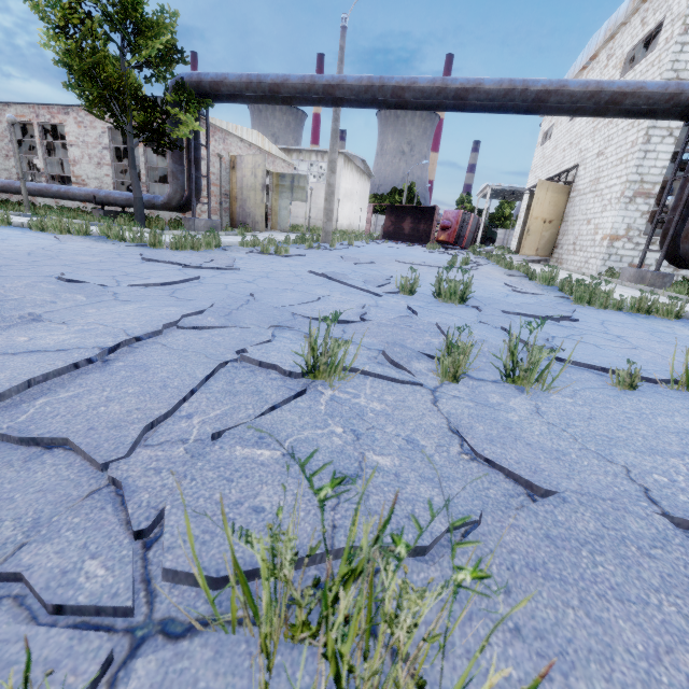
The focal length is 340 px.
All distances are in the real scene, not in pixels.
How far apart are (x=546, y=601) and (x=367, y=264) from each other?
889cm

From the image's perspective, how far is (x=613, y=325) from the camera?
15.4ft

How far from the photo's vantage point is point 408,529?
1048 mm

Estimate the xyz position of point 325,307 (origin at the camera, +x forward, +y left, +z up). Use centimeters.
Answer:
(378, 21, 41)

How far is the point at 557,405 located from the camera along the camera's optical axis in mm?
2082

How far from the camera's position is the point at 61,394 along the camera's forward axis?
1.58 m

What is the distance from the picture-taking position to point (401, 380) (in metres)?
2.16

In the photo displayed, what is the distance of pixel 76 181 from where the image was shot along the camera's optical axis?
17.9 meters

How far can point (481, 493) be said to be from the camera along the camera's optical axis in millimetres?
1300

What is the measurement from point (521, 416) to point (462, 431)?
45 cm

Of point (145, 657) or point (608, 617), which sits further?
point (608, 617)

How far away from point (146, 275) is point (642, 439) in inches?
208

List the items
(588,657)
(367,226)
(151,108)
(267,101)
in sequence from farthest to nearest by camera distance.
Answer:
(367,226) > (267,101) > (151,108) > (588,657)

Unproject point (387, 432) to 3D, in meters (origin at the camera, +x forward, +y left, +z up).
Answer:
(1.60, -0.20, -0.41)

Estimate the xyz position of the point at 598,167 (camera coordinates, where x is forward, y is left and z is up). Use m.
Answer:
(16.12, -11.87, 8.29)

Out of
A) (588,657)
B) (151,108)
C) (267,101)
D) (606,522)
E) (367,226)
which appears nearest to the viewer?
(588,657)

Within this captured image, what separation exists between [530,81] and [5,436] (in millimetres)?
13034

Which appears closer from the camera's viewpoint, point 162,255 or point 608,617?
point 608,617

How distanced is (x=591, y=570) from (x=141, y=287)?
4.38 m

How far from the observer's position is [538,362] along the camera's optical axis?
7.33ft

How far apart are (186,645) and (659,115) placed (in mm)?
15121

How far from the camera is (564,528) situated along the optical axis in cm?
107

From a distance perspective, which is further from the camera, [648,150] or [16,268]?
[648,150]
